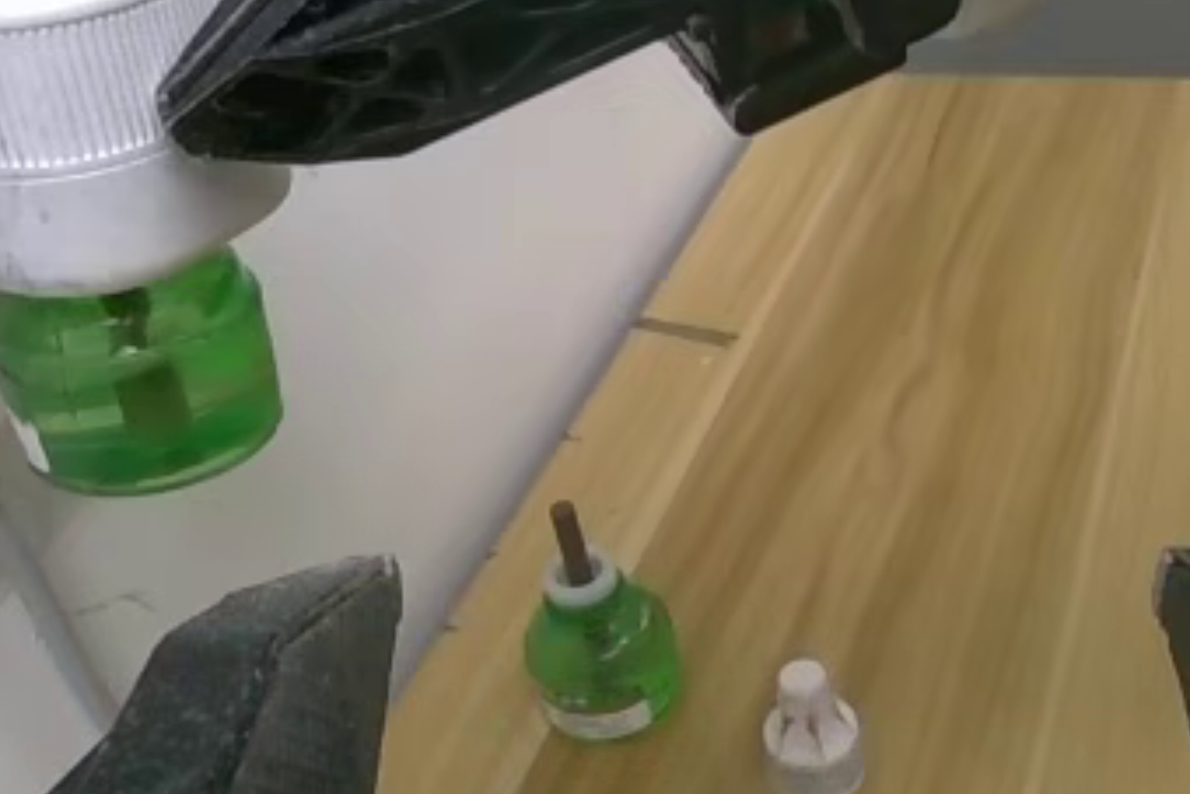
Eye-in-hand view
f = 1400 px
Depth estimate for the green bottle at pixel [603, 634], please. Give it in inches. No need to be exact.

15 inches

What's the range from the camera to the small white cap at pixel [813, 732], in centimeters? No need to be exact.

36 centimeters

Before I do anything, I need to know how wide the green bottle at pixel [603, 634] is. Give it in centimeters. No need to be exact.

4 centimeters

